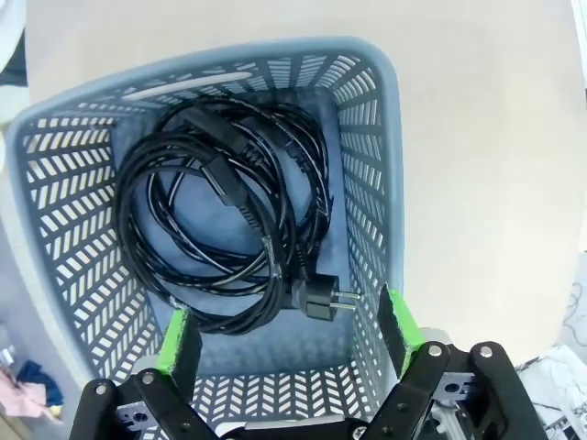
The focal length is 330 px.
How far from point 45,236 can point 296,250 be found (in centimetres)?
18.9

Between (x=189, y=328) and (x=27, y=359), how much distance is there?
95.09 inches

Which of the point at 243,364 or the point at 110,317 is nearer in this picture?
the point at 110,317

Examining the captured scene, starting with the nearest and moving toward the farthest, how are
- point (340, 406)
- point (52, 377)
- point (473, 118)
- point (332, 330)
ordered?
1. point (473, 118)
2. point (340, 406)
3. point (332, 330)
4. point (52, 377)

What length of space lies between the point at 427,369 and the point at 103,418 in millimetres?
97

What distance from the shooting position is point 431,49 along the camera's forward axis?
24.7 centimetres

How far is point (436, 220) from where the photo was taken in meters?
0.298

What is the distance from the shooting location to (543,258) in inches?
12.42

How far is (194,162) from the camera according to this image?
0.268m

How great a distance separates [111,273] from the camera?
0.829 ft

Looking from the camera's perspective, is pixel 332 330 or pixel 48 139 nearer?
pixel 48 139

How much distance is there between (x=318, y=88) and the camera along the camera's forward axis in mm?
254

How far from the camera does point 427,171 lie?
28.2cm

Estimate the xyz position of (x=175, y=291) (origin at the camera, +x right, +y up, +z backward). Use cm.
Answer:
(-11.9, -6.6, -31.3)

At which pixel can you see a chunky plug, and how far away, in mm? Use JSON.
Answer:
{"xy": [320, 299], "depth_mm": 241}

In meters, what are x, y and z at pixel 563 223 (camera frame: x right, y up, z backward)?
(0.317, 0.002, -0.302)

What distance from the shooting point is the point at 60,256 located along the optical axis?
188mm

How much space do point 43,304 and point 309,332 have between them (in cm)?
178.2
